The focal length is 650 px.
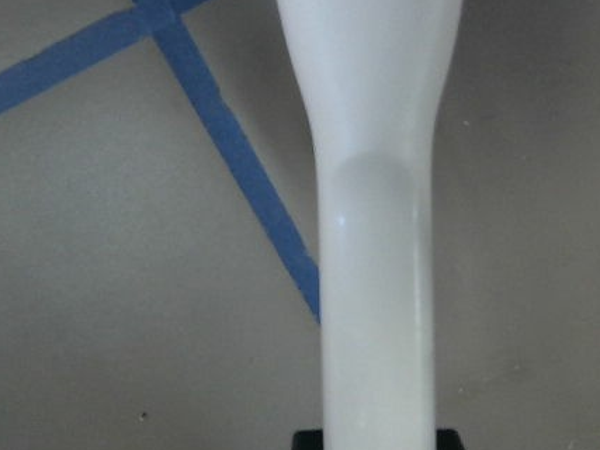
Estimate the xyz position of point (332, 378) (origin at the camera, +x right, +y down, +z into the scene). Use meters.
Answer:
(0.007, 0.031, 0.132)

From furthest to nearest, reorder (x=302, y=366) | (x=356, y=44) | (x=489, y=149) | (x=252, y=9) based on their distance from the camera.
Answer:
(x=302, y=366)
(x=489, y=149)
(x=252, y=9)
(x=356, y=44)

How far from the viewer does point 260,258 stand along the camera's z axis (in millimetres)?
222

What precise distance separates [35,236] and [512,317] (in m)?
0.17

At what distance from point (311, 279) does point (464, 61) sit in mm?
88

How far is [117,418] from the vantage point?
0.24 meters

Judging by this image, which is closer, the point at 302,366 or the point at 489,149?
the point at 489,149

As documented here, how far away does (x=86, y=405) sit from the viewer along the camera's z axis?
23.8cm

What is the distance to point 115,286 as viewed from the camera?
0.22 m

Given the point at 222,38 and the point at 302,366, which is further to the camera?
the point at 302,366

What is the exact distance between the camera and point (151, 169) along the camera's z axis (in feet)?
0.68

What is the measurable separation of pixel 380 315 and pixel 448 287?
0.11 metres

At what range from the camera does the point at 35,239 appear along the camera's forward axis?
0.21 meters

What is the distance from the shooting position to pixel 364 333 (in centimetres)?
12.8

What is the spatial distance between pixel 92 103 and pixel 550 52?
14.3cm

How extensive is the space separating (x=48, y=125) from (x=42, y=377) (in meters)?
0.09

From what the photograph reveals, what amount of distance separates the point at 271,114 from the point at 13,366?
0.412ft

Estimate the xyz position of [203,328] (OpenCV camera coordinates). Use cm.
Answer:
(-3.4, 3.6, 23.0)

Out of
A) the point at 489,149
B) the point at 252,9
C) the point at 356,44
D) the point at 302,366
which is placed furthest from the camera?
the point at 302,366

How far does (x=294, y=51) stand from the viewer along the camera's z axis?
13.2 cm

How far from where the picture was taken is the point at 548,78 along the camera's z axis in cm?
20.8

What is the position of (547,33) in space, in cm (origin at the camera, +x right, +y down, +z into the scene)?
(7.8, -6.0, 20.3)

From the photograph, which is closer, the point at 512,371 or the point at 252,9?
the point at 252,9
